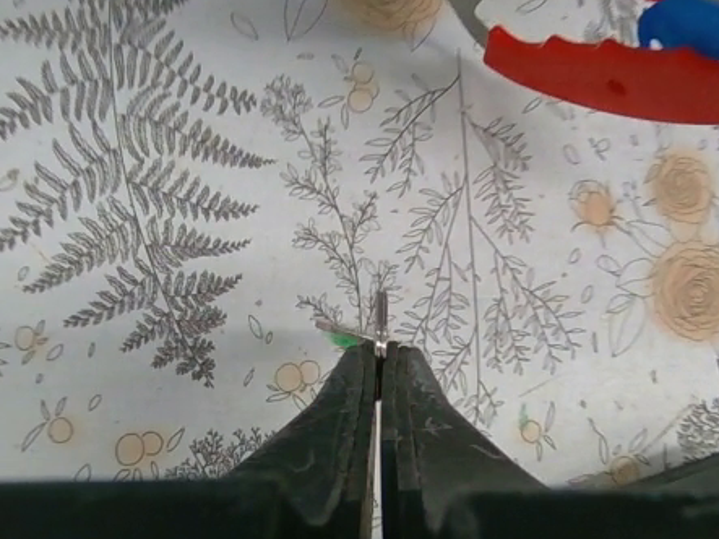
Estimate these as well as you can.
Give me the depth of point x=507, y=130.
Answer: Around 268 mm.
Which of these is closer to the viewer: point x=658, y=60 or point x=638, y=341?
Answer: Point x=658, y=60.
Check whether the distance from the camera to point x=614, y=56 exceeds 400 mm. True or false?
Answer: False.
From the camera, how far is point x=547, y=146?
Answer: Around 269 mm.
